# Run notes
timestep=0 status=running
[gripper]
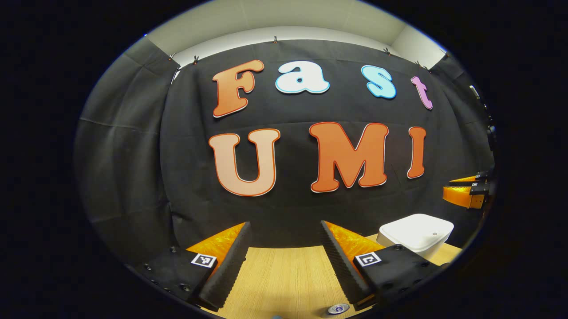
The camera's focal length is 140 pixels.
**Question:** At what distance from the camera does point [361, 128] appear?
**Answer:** 516 millimetres

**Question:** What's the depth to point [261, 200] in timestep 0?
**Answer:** 550 millimetres

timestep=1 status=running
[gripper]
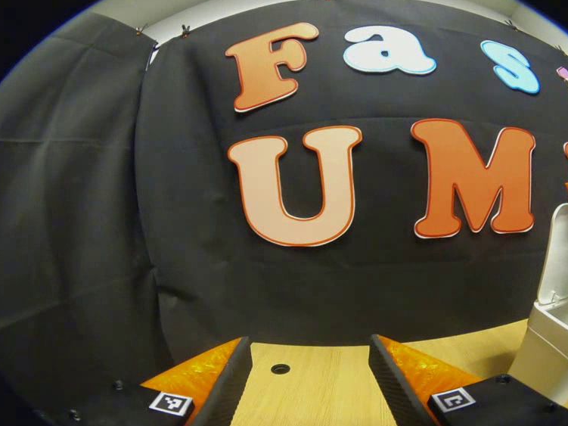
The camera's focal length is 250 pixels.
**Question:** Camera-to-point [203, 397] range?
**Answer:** 64 millimetres

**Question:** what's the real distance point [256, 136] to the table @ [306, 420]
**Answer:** 682 millimetres

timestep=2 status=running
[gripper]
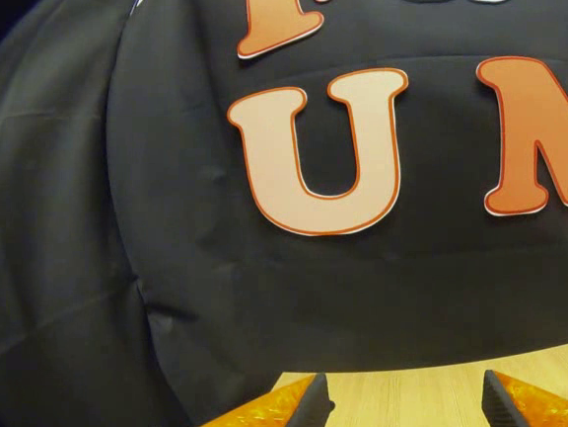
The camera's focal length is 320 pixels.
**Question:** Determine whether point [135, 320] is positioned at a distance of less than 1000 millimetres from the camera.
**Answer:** Yep

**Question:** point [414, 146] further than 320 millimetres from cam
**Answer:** Yep

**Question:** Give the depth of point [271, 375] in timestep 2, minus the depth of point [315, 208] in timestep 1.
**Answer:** 200 millimetres

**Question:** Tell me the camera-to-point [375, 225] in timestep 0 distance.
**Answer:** 539 millimetres

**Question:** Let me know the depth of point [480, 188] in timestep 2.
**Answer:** 419 millimetres

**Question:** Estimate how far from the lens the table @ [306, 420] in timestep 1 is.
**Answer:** 329 millimetres

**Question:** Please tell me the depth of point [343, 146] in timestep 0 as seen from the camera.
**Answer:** 516 millimetres

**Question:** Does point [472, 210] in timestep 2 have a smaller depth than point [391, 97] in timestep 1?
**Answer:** Nope

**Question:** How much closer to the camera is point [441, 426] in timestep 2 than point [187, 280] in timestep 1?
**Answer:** 147 millimetres

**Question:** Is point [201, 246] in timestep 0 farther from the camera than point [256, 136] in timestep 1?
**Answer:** Nope

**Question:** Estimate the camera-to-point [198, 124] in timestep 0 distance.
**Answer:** 570 millimetres

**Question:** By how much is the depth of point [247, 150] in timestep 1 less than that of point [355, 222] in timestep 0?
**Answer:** 94 millimetres

